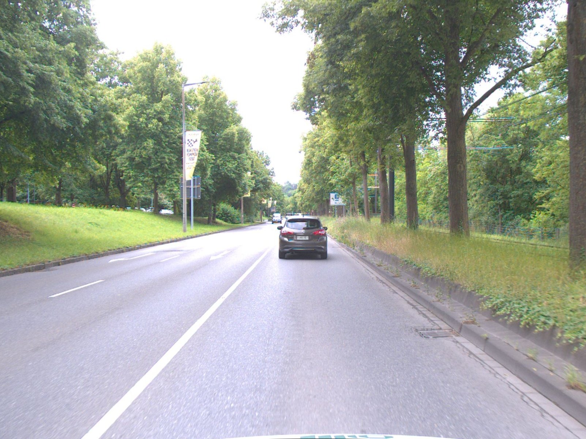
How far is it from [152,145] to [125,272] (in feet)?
135

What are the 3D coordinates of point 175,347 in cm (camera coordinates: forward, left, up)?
(692, 136, -142)

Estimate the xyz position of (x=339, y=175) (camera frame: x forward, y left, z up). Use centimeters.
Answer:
(5100, -403, 365)

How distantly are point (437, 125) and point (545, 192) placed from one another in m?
29.6

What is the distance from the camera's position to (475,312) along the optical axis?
8.37 meters

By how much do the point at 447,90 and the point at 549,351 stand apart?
506 inches

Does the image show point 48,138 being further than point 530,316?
Yes

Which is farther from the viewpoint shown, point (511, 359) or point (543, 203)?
point (543, 203)

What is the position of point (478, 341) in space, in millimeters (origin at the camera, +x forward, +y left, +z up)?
(7237, -2289, -1437)

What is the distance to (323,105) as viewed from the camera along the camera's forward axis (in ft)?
87.2

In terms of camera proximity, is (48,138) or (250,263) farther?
(48,138)

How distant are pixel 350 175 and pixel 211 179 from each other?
23624mm

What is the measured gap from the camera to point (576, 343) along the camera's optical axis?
219 inches

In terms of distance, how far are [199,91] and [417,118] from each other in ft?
184

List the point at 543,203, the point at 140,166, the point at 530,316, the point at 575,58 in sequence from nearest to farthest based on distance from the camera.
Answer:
the point at 530,316 < the point at 575,58 < the point at 543,203 < the point at 140,166

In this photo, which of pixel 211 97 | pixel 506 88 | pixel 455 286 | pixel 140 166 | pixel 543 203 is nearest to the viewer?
pixel 455 286

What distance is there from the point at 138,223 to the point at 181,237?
7.56 m

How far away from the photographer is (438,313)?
9.33 m

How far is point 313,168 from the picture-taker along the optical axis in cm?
6369

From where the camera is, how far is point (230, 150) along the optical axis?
70395mm

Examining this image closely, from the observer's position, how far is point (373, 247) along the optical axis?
22039 mm

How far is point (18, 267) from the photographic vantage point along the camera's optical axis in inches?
675

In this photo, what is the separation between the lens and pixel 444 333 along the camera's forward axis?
797 cm
